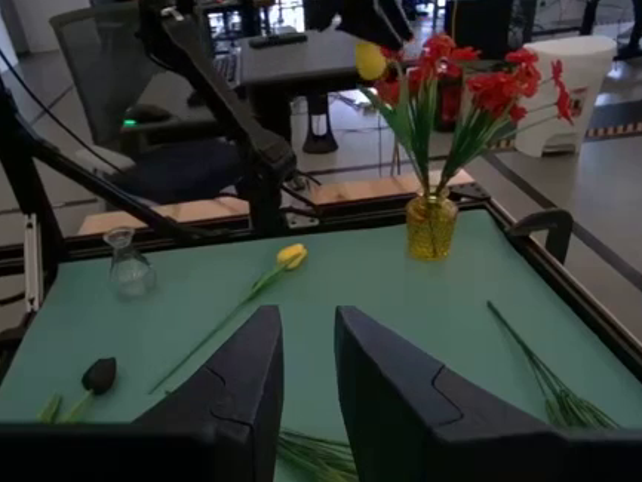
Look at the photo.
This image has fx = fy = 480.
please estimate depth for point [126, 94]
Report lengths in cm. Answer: It's roughly 172.6 cm from the lens.
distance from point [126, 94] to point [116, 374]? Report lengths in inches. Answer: My estimate is 57.4 in.
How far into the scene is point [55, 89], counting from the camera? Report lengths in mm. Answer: Around 4469 mm.
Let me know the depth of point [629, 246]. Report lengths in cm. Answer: The depth is 228.7 cm.
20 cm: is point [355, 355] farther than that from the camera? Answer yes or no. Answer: no
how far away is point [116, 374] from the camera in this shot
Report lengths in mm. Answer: It's about 546 mm away.
